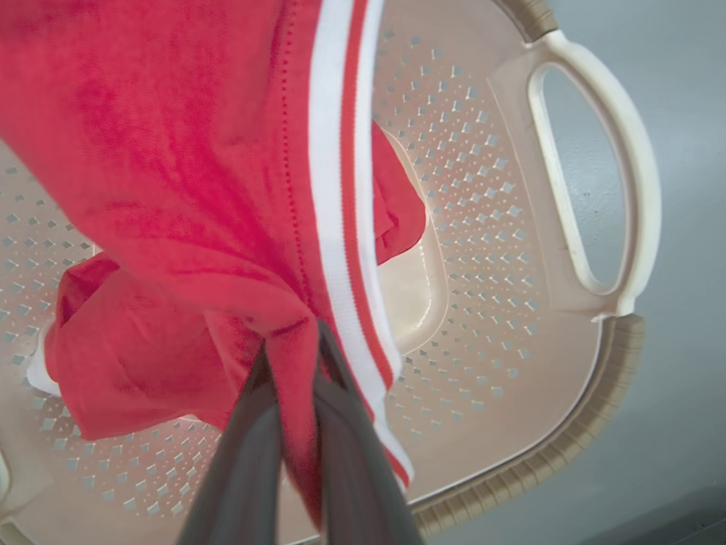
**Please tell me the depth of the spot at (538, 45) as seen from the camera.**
16.2 centimetres.

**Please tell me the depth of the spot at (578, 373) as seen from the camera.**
18.5 centimetres.

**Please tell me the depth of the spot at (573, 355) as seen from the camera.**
19.1 centimetres.

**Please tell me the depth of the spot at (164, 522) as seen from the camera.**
17.6 centimetres.

